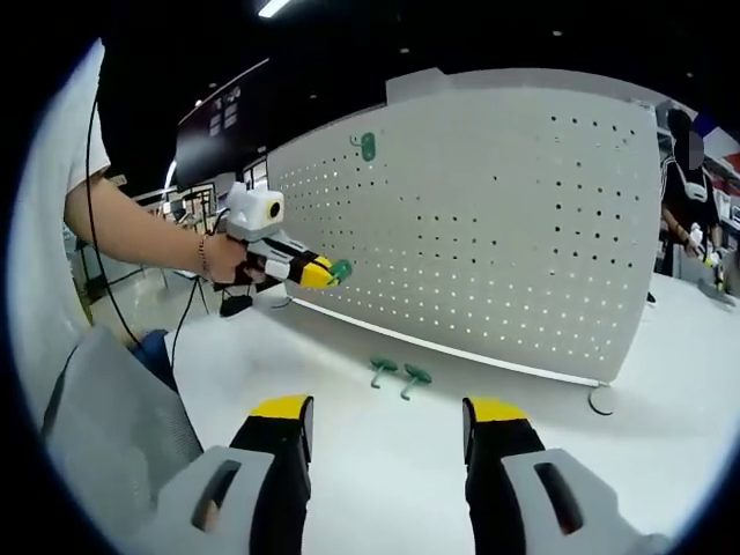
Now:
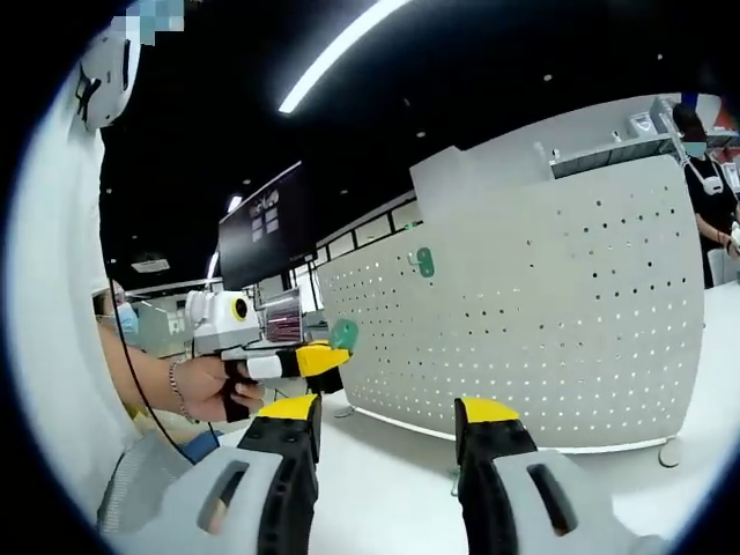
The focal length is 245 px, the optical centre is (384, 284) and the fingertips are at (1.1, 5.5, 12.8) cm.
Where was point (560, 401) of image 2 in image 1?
[499, 321]
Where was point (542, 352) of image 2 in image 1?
[491, 269]
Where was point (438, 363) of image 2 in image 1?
[383, 265]
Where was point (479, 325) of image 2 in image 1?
[429, 230]
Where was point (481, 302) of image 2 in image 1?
[434, 206]
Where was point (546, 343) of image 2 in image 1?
[496, 261]
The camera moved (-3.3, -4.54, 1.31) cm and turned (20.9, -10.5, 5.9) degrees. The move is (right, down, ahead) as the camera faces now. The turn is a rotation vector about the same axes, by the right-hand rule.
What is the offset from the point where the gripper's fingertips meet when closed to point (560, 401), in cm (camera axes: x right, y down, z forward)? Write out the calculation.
Match in image 1: (499, 321)
Lens distortion: too large to triangulate
Estimated depth ≈ 23.3 cm
Right of the camera ≈ 23.2 cm
Down from the camera ≈ 15.5 cm
Offset = (right, down, depth) - fingertips = (23.2, 15.5, 23.3) - (1.1, 5.5, 12.8) = (22.1, 10.0, 10.5) cm
Between the fingers? no
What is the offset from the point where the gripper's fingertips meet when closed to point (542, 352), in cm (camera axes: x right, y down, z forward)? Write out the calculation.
Match in image 1: (491, 269)
Lens distortion: too large to triangulate
Estimated depth ≈ 25.3 cm
Right of the camera ≈ 20.0 cm
Down from the camera ≈ 8.6 cm
Offset = (right, down, depth) - fingertips = (20.0, 8.6, 25.3) - (1.1, 5.5, 12.8) = (18.9, 3.1, 12.5) cm
Between the fingers? no
